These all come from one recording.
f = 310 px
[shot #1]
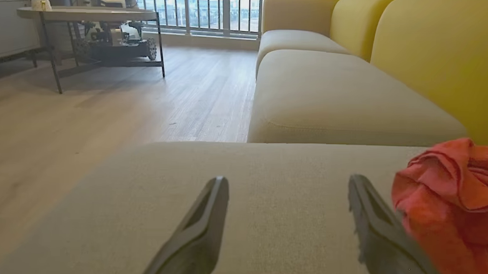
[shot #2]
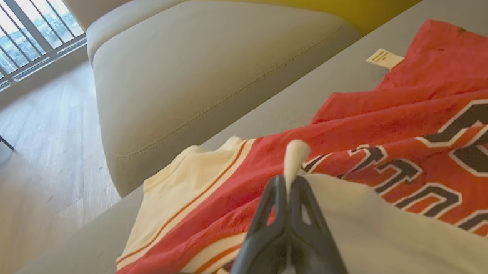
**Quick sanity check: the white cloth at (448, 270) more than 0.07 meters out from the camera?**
Yes

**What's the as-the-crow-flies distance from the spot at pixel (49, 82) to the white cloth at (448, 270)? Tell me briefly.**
Straight line: 3.51 meters.

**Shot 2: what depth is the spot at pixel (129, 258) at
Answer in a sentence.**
The camera is 0.26 meters from the spot at pixel (129, 258).

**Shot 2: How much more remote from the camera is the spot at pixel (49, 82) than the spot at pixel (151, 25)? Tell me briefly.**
1.77 meters farther.

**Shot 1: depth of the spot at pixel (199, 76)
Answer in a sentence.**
I'd estimate 2.43 meters.

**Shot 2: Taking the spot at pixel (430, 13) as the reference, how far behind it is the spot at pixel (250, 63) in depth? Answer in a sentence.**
It's 0.23 meters deeper.

